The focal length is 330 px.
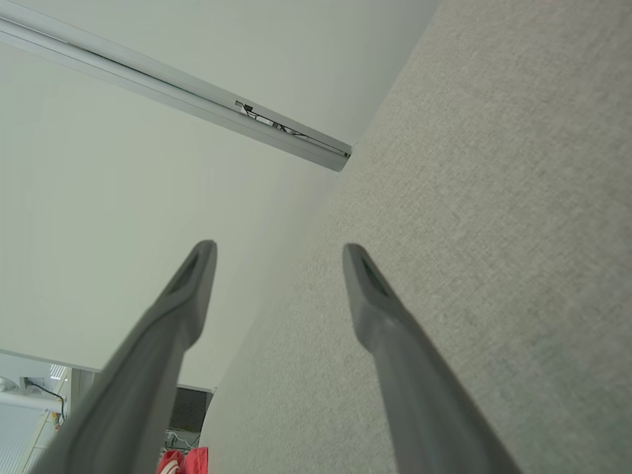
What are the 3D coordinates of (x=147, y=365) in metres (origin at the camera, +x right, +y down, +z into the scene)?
(-0.035, 0.027, 0.064)

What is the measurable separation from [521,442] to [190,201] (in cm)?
71.7

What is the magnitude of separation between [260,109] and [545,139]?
555mm

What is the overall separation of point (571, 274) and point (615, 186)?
39 mm

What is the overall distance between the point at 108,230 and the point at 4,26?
1.446 ft

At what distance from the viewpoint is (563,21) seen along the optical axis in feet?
0.59

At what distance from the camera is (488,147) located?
0.20 meters

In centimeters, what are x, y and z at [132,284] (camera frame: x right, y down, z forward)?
(-51.2, 13.1, 85.0)

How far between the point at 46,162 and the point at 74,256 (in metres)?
0.26

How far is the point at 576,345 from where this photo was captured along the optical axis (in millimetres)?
133

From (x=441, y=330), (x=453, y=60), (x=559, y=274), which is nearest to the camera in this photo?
(x=559, y=274)

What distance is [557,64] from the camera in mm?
176

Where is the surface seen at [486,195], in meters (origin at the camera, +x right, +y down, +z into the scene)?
(0.096, -0.023, 0.190)

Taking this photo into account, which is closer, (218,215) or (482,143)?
(482,143)

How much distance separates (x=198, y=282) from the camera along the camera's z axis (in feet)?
0.28

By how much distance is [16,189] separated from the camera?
0.65 metres

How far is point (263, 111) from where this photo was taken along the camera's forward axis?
634mm

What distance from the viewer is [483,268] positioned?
0.583ft

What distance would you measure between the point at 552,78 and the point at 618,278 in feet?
0.36

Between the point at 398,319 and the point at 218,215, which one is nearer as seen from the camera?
the point at 398,319

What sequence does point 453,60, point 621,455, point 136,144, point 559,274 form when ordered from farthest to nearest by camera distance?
point 136,144 > point 453,60 > point 559,274 > point 621,455

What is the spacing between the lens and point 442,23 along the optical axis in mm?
301

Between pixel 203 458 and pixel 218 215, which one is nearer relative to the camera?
pixel 203 458
